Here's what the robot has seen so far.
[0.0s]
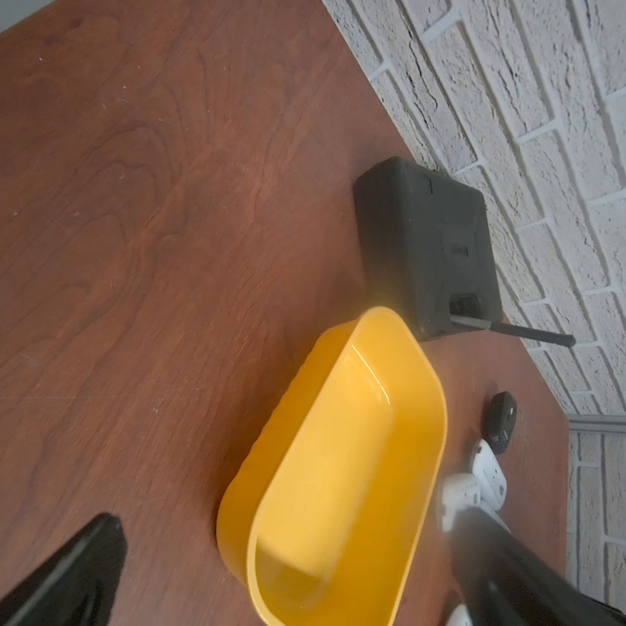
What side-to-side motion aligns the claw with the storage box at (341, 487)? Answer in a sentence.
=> The side offset from the fingertips to the storage box at (341, 487) works out to 4.8 cm to the right.
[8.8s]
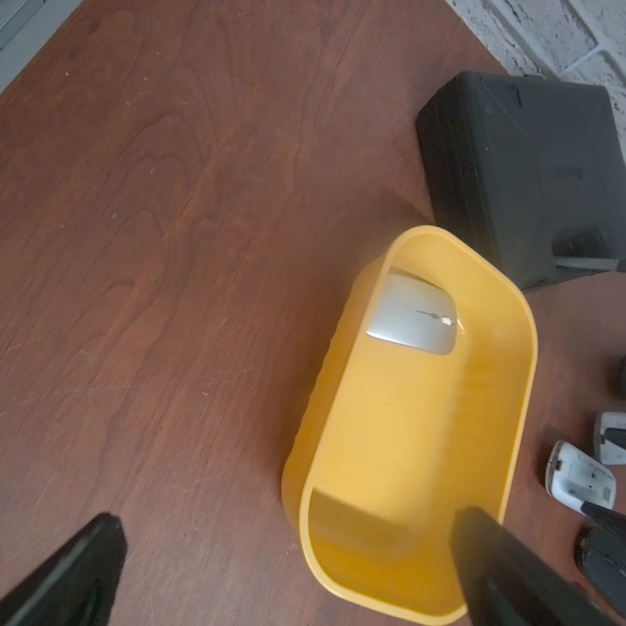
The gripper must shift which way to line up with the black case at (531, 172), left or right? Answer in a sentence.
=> Relative to the end effector, the black case at (531, 172) falls on the right.
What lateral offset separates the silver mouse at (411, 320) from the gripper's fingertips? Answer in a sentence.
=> Taken left-right from the claw, the silver mouse at (411, 320) is located 10.1 cm to the right.
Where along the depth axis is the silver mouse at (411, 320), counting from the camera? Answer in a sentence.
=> Seen from the camera, the silver mouse at (411, 320) lies at a depth of 29.7 cm.
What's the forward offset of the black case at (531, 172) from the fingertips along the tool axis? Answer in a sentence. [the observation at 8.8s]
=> Along where the gripper points, the separation between its tips and the black case at (531, 172) is 28.8 cm.
